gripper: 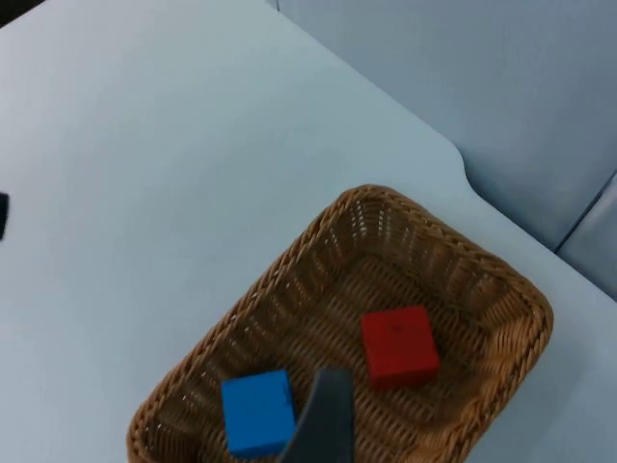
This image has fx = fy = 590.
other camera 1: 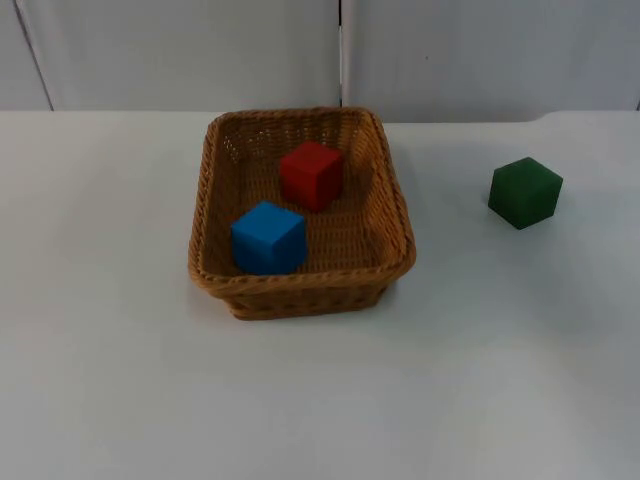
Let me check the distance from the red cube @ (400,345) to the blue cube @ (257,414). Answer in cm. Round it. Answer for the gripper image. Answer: roughly 11 cm
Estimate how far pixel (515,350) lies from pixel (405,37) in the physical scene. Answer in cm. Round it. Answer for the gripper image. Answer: Estimated: 29 cm.
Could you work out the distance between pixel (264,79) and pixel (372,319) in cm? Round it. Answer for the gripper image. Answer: My estimate is 31 cm.
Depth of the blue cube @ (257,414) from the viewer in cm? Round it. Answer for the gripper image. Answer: About 42 cm.
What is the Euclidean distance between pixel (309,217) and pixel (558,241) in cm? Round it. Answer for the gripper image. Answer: Just about 23 cm.
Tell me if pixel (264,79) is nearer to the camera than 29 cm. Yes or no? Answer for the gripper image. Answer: no
